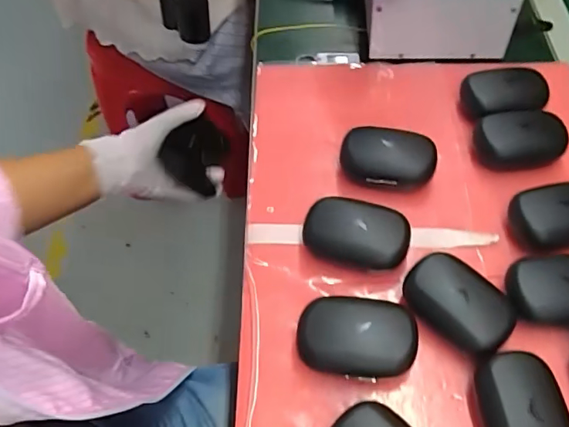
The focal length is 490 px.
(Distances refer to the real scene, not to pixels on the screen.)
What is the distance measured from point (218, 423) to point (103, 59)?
0.90 m

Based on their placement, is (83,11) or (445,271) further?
(83,11)

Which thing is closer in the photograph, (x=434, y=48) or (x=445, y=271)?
(x=445, y=271)

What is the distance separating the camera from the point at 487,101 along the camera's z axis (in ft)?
1.54

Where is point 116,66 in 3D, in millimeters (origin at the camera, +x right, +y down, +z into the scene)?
(-356, -317, 1147)

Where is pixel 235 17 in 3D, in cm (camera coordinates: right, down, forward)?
(-8.7, -37.6, 98.6)

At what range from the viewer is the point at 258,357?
1.253 ft

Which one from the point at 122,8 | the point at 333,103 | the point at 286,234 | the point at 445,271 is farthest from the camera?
the point at 122,8

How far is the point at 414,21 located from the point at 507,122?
0.506 feet

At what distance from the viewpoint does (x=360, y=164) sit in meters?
0.44

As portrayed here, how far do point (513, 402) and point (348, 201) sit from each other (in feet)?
0.64

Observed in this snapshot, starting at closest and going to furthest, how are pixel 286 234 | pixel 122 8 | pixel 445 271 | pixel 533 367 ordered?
pixel 533 367
pixel 445 271
pixel 286 234
pixel 122 8

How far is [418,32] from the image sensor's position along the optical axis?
0.52 metres

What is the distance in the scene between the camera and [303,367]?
0.37 metres

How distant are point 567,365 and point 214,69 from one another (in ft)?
2.88

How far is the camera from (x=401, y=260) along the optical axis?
39.1 centimetres

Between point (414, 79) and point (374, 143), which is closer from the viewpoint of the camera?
point (374, 143)

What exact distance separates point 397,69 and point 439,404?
36.8 cm

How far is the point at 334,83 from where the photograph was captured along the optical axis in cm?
53.7

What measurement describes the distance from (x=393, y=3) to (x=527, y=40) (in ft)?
0.57

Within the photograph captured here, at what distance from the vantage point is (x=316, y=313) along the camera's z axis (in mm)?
353

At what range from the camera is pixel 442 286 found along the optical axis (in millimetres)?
354

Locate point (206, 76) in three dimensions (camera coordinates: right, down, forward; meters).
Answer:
(-0.153, -0.281, 1.055)
